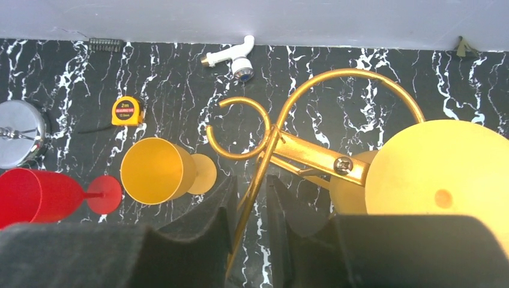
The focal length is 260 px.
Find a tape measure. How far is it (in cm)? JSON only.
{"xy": [126, 111], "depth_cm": 49.8}
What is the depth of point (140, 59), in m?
0.533
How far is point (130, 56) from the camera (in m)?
0.536
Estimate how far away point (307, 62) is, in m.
0.488
